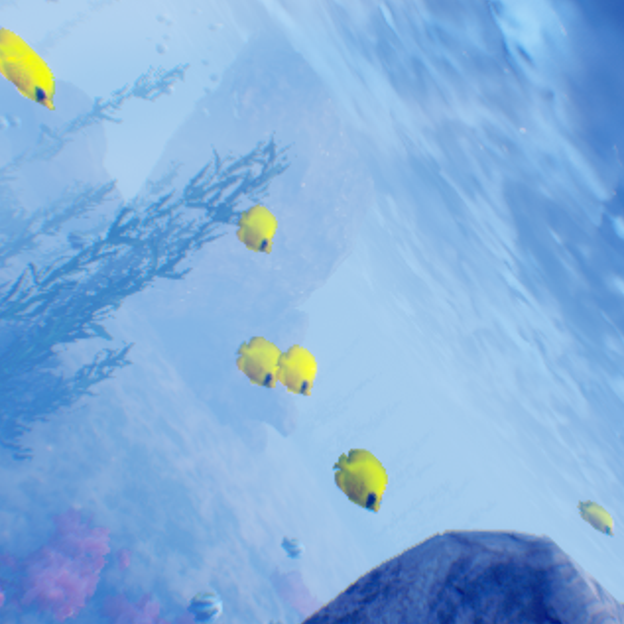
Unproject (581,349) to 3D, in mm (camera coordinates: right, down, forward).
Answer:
(9350, 1289, 20780)

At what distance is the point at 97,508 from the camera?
50.6 ft

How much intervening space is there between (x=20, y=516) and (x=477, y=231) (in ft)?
54.3

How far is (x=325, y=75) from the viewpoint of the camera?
2725 cm

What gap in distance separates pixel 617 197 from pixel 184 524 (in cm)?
1379

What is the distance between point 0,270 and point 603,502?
3037 centimetres

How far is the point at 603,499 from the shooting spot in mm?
32064

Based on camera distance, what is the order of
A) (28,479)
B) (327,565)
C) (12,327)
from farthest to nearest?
1. (327,565)
2. (12,327)
3. (28,479)

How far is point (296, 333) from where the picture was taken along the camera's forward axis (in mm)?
33365

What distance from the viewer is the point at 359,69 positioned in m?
22.8

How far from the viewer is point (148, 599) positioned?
43.6 ft

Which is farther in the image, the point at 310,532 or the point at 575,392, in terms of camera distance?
the point at 310,532

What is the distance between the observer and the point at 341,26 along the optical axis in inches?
849

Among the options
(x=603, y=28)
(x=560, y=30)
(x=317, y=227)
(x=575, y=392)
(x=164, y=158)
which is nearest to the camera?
(x=603, y=28)

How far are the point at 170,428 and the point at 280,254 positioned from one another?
1175 centimetres

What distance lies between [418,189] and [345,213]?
6.37 meters

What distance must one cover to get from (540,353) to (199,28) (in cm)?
3950

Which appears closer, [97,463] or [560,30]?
[560,30]

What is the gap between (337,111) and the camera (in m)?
29.3

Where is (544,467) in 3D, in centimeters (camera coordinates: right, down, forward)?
(1586, 1051, 4129)

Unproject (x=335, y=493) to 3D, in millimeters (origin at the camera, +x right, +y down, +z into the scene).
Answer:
(1928, 12743, 44800)

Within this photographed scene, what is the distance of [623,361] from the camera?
1829cm

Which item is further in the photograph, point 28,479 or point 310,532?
point 310,532
